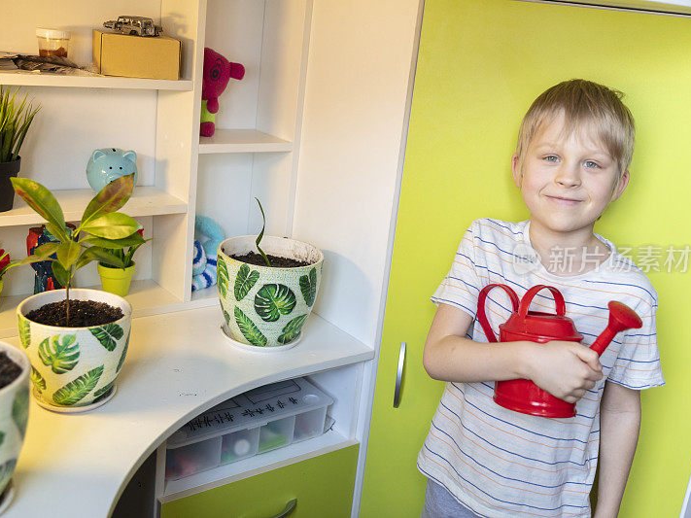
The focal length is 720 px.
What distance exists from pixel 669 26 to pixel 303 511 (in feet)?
3.99

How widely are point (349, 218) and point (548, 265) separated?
56cm

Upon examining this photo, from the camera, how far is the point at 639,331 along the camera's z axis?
3.60 ft

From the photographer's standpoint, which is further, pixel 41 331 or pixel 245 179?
pixel 245 179

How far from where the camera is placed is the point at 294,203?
69.7 inches

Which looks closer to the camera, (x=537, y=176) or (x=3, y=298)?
(x=537, y=176)

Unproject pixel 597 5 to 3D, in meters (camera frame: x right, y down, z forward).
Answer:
(0.38, -0.38, 1.08)

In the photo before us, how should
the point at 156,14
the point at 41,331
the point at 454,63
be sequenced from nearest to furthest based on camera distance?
1. the point at 41,331
2. the point at 454,63
3. the point at 156,14

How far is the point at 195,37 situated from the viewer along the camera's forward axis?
1478 millimetres

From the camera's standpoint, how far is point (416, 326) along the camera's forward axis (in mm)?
1471

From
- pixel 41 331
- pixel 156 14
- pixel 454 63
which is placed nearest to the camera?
pixel 41 331

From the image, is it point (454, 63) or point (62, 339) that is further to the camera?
point (454, 63)

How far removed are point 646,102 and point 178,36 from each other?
96 centimetres

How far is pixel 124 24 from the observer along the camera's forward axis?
4.79 ft

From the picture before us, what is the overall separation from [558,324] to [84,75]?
1001mm

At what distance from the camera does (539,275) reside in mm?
1138

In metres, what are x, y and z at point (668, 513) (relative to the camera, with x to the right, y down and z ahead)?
(0.53, 0.42, 1.19)

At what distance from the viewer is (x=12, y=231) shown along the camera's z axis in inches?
60.6

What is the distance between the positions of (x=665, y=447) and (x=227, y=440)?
0.85 metres

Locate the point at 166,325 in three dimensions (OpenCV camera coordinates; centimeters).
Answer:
(-39, 14, 155)

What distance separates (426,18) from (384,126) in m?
0.23

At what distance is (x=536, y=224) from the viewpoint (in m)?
1.17

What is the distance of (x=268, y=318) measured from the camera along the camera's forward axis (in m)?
1.44
